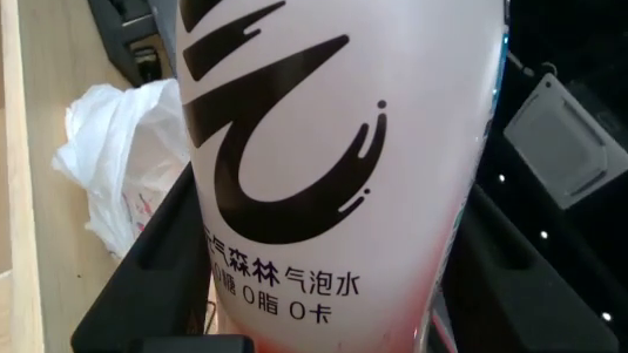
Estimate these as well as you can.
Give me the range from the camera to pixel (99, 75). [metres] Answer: 0.670 metres, roughly.
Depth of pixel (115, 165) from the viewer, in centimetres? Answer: 33.6 centimetres or so.
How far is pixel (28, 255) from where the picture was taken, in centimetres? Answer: The depth is 26.6 centimetres.
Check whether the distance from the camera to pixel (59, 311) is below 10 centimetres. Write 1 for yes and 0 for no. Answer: 0
